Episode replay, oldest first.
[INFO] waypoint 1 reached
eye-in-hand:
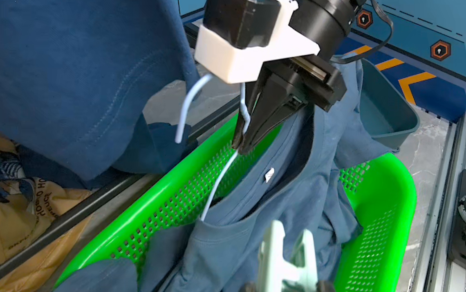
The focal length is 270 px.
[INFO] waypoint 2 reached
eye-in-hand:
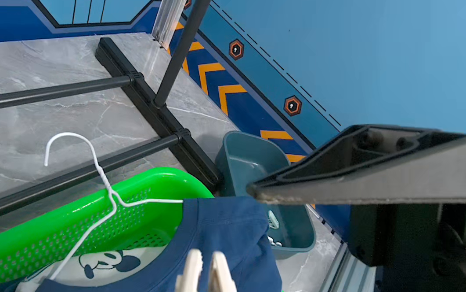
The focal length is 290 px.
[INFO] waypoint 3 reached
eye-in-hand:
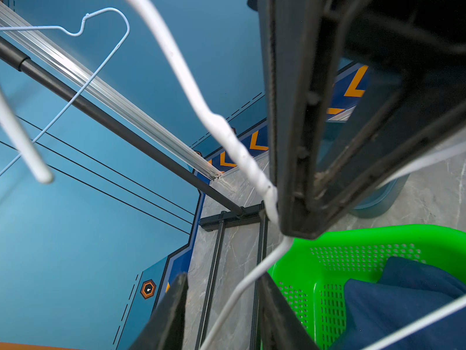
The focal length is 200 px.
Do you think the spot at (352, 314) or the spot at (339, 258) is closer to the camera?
spot at (352, 314)
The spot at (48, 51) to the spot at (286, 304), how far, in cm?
80.3
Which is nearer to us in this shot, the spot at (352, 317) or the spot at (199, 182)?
spot at (352, 317)
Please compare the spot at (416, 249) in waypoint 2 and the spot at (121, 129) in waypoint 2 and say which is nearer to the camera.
spot at (416, 249) in waypoint 2
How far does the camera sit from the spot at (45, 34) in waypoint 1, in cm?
14.3
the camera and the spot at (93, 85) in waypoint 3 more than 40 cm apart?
Yes.
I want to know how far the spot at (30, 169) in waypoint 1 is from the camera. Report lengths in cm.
43.6
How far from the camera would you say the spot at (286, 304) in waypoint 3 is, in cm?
7.6
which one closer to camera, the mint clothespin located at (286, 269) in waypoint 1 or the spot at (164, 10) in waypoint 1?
mint clothespin located at (286, 269) in waypoint 1
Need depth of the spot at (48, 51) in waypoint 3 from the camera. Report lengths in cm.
52.8
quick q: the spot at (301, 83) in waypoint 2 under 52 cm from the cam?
No.
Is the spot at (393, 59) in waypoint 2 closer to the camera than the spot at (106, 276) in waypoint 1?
No.
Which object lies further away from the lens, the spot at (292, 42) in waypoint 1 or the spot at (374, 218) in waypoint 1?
spot at (374, 218) in waypoint 1
